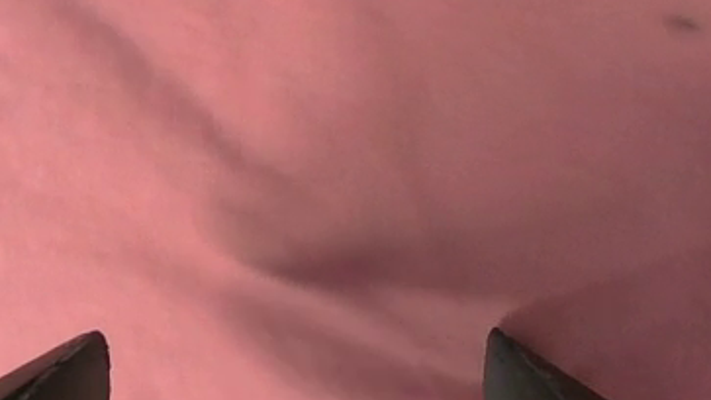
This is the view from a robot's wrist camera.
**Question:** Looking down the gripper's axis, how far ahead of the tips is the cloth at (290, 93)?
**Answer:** I'd say 1.5 inches.

